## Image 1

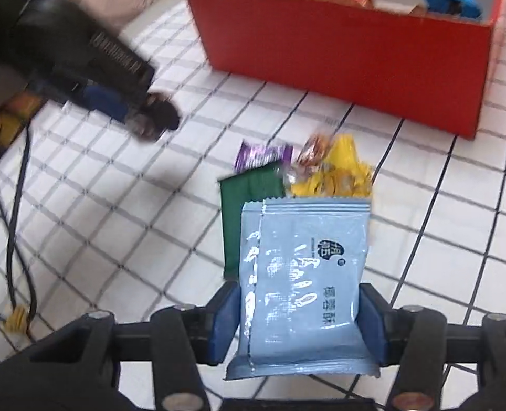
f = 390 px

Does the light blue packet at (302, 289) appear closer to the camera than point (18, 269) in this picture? yes
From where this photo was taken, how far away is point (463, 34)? 20.7 centimeters
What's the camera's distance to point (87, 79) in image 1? 19.1 centimeters
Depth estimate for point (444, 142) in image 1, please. 28.3 centimeters
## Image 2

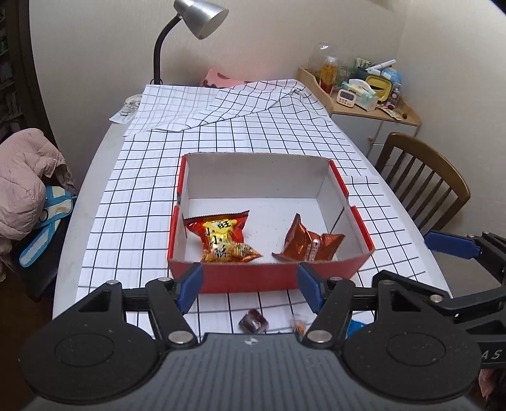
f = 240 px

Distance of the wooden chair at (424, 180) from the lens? 85.4 centimeters
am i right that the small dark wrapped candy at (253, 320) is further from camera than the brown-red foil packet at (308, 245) no
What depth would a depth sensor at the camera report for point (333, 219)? 42.8 centimeters
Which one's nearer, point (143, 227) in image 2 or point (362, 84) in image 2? point (143, 227) in image 2
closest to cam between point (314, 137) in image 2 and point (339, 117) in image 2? point (314, 137) in image 2
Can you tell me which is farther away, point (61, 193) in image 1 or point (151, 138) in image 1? point (61, 193) in image 1
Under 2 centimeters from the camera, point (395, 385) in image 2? no
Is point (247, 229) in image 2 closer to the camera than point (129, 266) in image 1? no
